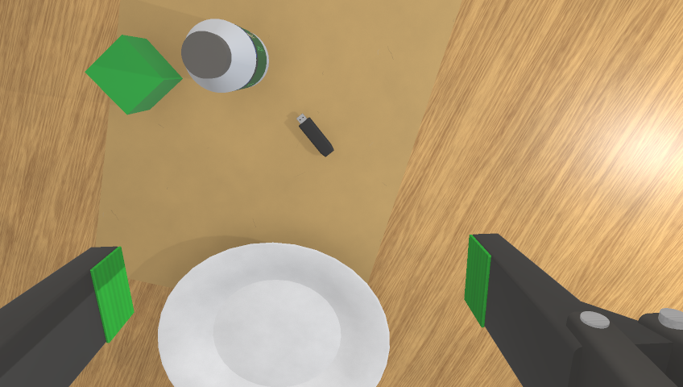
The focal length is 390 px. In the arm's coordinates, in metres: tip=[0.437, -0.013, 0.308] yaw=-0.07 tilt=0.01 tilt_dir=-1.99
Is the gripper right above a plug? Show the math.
Plug: at (315, 135)
Where the gripper would land: (319, 132)
Error right in the picture ≈ -0.004 m
Error up in the picture ≈ -0.003 m
Picture right, in the arm's axes = (cos(yaw), sin(yaw)) = (cos(-0.07), sin(-0.07)) = (0.998, -0.070)
Picture up, in the arm's axes = (-sin(yaw), cos(yaw)) = (0.070, 0.998)
Move = error right × picture right + error up × picture up = -0.004 × (0.998, -0.070) + (-0.003) × (0.070, 0.998) = (-0.004, -0.003) m
Target = tip + move = (0.437, -0.013) + (-0.004, -0.003) = (0.433, -0.016) m
Distance to move = √((-0.004)² + (-0.003)²) = 0.005 m
Lined up (within 0.02 m)? 0.005 < 0.02, so yes
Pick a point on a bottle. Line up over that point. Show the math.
Bottle: at (224, 56)
Where the gripper would land: (319, 132)
Error right in the picture ≈ -0.058 m
Error up in the picture ≈ 0.068 m
Picture right, in the arm's axes = (cos(yaw), sin(yaw)) = (cos(-0.07), sin(-0.07)) = (0.998, -0.070)
Picture up, in the arm's axes = (-sin(yaw), cos(yaw)) = (0.070, 0.998)
Move = error right × picture right + error up × picture up = -0.058 × (0.998, -0.070) + 0.068 × (0.070, 0.998) = (-0.053, 0.072) m
Target = tip + move = (0.437, -0.013) + (-0.053, 0.072) = (0.384, 0.059) m
Distance to move = √((-0.053)² + 0.072²) = 0.089 m
Already lined up (within 0.02 m)? 0.089 ≥ 0.02, so no
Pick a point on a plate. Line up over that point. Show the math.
Plate: at (273, 322)
Where the gripper would land: (319, 132)
Error right in the picture ≈ -0.061 m
Error up in the picture ≈ -0.218 m
Picture right, in the arm's axes = (cos(yaw), sin(yaw)) = (cos(-0.07), sin(-0.07)) = (0.998, -0.070)
Picture up, in the arm's axes = (-sin(yaw), cos(yaw)) = (0.070, 0.998)
Move = error right × picture right + error up × picture up = -0.061 × (0.998, -0.070) + (-0.218) × (0.070, 0.998) = (-0.076, -0.213) m
Target = tip + move = (0.437, -0.013) + (-0.076, -0.213) = (0.361, -0.226) m
Distance to move = √((-0.076)² + (-0.213)²) = 0.226 m
Already lined up (within 0.02 m)? 0.226 ≥ 0.02, so no
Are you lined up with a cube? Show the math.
Cube: at (134, 74)
Where the gripper would land: (319, 132)
Error right in the picture ≈ -0.151 m
Error up in the picture ≈ 0.059 m
Picture right, in the arm's axes = (cos(yaw), sin(yaw)) = (cos(-0.07), sin(-0.07)) = (0.998, -0.070)
Picture up, in the arm's axes = (-sin(yaw), cos(yaw)) = (0.070, 0.998)
Move = error right × picture right + error up × picture up = -0.151 × (0.998, -0.070) + 0.059 × (0.070, 0.998) = (-0.147, 0.069) m
Target = tip + move = (0.437, -0.013) + (-0.147, 0.069) = (0.290, 0.056) m
Distance to move = √((-0.147)² + 0.069²) = 0.162 m
Lined up (within 0.02 m)? 0.162 ≥ 0.02, so no
